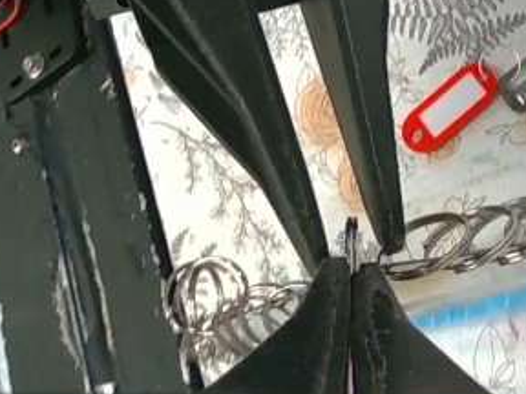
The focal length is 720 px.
### Would turning the camera left reduce the error in centring the red tag @ (x=453, y=104)? Answer in JSON.
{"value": "no"}

### To push the red tag @ (x=453, y=104) off the nearer of the photo's left and right edges, which side of it do I poke, right or left? Answer in JSON.
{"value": "left"}

